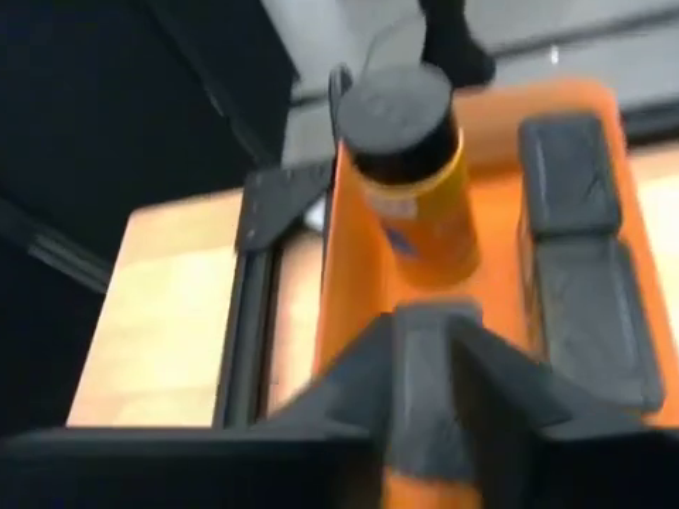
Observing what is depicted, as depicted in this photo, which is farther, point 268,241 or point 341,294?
point 268,241

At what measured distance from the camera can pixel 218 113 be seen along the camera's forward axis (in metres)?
1.189

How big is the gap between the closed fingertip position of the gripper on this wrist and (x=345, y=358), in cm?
3.3

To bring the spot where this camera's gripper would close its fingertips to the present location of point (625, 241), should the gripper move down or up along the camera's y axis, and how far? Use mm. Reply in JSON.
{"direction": "up", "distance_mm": 25}

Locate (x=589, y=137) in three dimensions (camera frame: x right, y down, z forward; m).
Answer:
(0.096, -0.045, 0.169)

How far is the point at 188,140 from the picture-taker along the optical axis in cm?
108.7

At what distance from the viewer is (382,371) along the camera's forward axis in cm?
7.7

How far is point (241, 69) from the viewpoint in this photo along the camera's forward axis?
4.259 feet

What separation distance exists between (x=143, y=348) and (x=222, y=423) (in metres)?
0.096

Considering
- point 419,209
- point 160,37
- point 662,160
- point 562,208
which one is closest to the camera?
point 562,208

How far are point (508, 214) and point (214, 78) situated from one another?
1.082m

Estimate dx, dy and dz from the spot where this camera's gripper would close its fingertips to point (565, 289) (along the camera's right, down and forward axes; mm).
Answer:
(54, -9, 34)

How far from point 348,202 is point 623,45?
1.512 meters

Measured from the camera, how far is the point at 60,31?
79.6 centimetres

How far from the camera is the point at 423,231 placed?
0.194 m

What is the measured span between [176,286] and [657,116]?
303 millimetres

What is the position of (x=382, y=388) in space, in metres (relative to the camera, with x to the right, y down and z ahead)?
(0.007, 0.022, 0.076)

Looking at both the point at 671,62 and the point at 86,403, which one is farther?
the point at 671,62

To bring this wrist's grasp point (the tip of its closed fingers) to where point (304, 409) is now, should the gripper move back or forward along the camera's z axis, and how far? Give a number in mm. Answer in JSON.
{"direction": "back", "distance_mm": 45}

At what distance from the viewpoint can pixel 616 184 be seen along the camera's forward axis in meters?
0.156

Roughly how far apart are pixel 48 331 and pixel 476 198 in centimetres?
87.3

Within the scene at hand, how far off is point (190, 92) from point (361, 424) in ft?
3.801

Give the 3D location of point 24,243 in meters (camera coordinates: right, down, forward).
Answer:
(-0.507, -0.017, 0.773)

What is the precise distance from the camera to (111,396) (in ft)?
0.927

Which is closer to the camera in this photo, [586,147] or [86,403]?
[586,147]

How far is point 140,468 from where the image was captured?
0.036m

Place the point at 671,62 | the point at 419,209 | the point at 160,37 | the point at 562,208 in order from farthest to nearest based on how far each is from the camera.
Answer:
the point at 671,62, the point at 160,37, the point at 419,209, the point at 562,208
